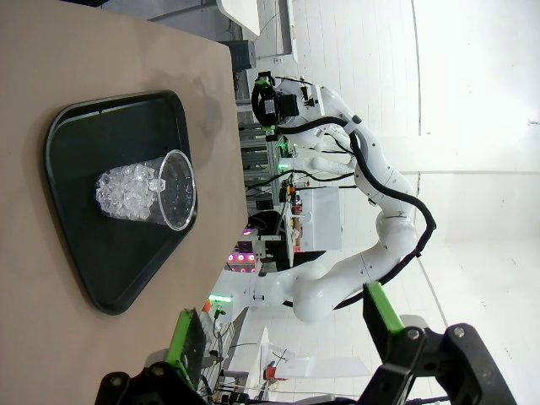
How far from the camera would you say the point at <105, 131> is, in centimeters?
About 33.9 centimeters from the camera.
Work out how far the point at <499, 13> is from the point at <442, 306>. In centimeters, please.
I get 396.7 centimeters.
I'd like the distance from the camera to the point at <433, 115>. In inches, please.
I'd say 136.4 inches.
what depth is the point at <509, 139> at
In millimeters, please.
The depth is 3324 millimeters.
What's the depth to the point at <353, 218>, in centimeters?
I'd say 414.1 centimeters.
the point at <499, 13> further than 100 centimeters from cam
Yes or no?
Yes
